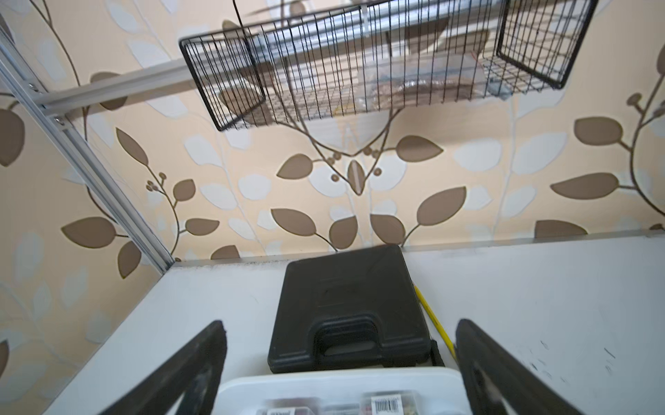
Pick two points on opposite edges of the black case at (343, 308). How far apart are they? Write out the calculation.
True size ≈ 23.4 cm
Edge pixels: (276, 311), (420, 305)
Apparent size = √((420 - 276)² + (311 - 305)²) = 144 px
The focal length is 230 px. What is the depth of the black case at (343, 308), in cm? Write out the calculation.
Depth = focal length × true size / apparent size = 230 × 23.4 / 144 = 37.4 cm
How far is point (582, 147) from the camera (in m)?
0.397
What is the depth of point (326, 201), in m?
0.516
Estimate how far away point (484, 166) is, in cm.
43.3
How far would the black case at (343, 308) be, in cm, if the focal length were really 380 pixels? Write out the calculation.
Depth = focal length × true size / apparent size = 380 × 23.4 / 144 = 61.8 cm
